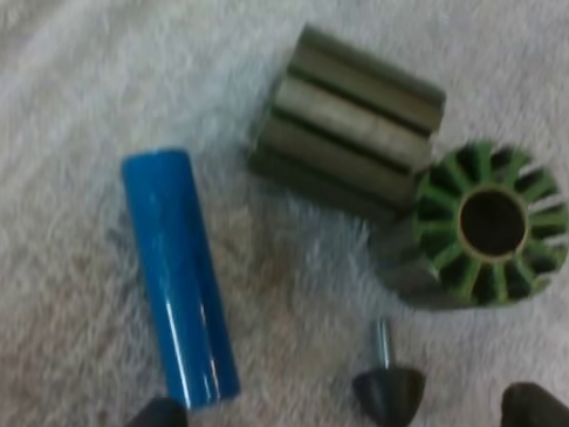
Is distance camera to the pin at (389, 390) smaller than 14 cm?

no

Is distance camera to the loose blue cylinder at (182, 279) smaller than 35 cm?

yes

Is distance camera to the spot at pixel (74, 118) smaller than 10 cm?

no

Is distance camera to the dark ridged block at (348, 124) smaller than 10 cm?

no

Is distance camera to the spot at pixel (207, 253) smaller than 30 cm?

yes

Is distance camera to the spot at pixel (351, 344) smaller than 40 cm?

yes

